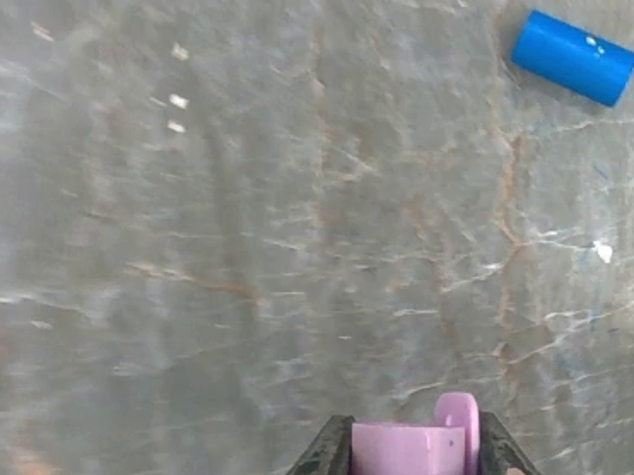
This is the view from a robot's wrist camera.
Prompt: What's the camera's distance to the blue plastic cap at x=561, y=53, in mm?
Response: 190 mm

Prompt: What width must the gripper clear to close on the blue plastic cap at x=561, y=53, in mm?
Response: 14 mm

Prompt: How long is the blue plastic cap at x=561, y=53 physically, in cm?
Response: 3.0 cm

